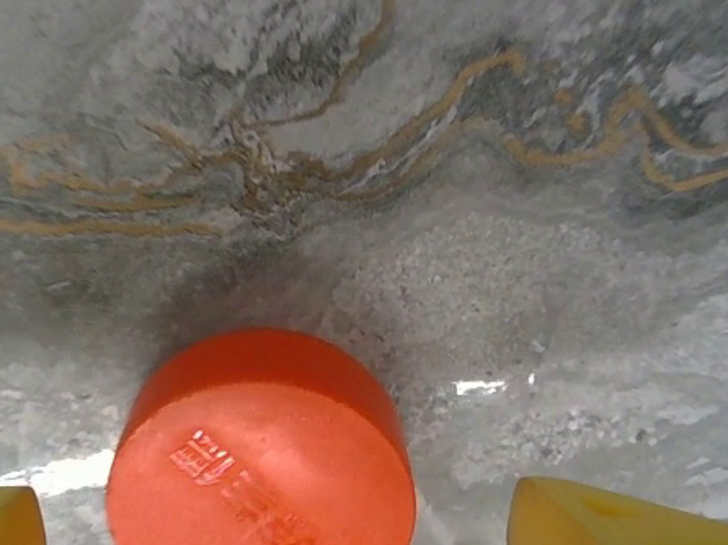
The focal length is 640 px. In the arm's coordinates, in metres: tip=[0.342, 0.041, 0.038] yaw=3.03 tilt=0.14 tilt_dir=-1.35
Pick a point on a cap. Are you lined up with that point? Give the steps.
Cap: pixel (260, 480)
Spot straight below the gripper: (278, 482)
Gap right in the image ≈ -0.003 m
Gap up in the image ≈ 0.000 m
Image right, in the arm's axes = (cos(yaw), sin(yaw)) = (cos(3.03), sin(3.03)) = (-0.994, 0.111)
Image up, in the arm's axes = (-sin(yaw), cos(yaw)) = (-0.111, -0.994)
Move = gap right · image right + gap up · image up = -0.003 · (-0.994, 0.111) + 0.000 · (-0.111, -0.994) = (0.003, 0.000) m
Goal = tip + move = (0.342, 0.041) + (0.003, 0.000) = (0.345, 0.041) m
Length of the move = √(0.003² + 0.000²) = 0.003 m
Lined up (within 0.02 m)? 0.003 < 0.02, so yes
